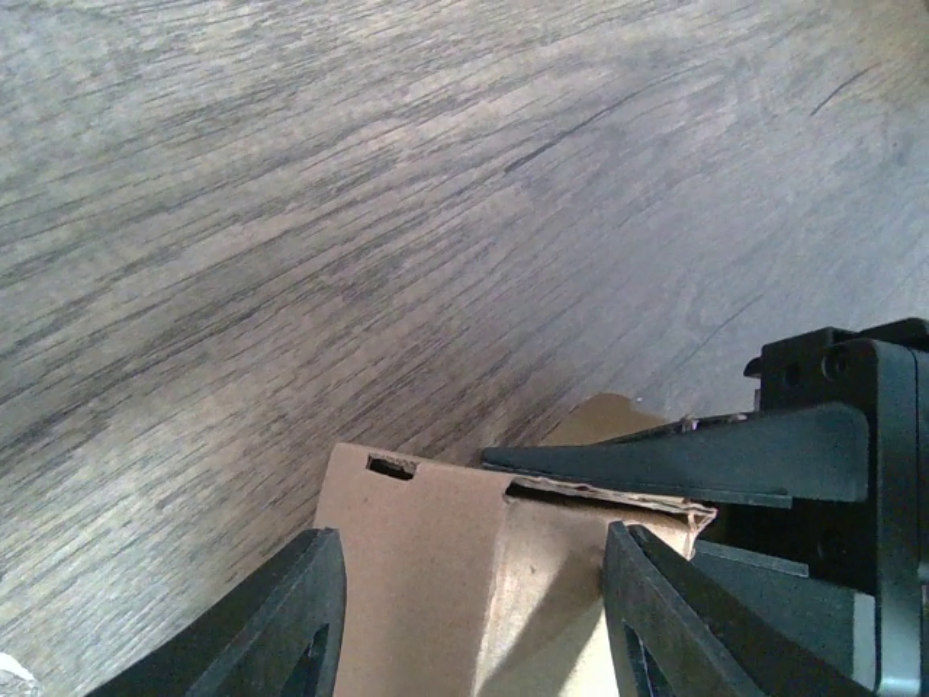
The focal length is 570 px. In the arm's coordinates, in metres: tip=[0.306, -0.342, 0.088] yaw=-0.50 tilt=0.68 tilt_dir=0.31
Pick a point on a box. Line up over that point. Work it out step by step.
Box: at (472, 565)
Where the gripper would land: (473, 560)
Gap right in the image ≈ 0.000 m
Gap up in the image ≈ -0.001 m
Image right, in the arm's axes = (cos(yaw), sin(yaw)) = (cos(-0.50), sin(-0.50)) = (0.878, -0.479)
Image up, in the arm's axes = (-sin(yaw), cos(yaw)) = (0.479, 0.878)
Move = gap right × image right + gap up × image up = 0.000 × (0.878, -0.479) + (-0.001) × (0.479, 0.878) = (0.000, -0.001) m
Target = tip + move = (0.306, -0.342) + (0.000, -0.001) = (0.306, -0.343) m
Distance to move = √(0.000² + (-0.001)²) = 0.001 m
Lined up to begin with (within 0.02 m)? 0.001 < 0.02, so yes
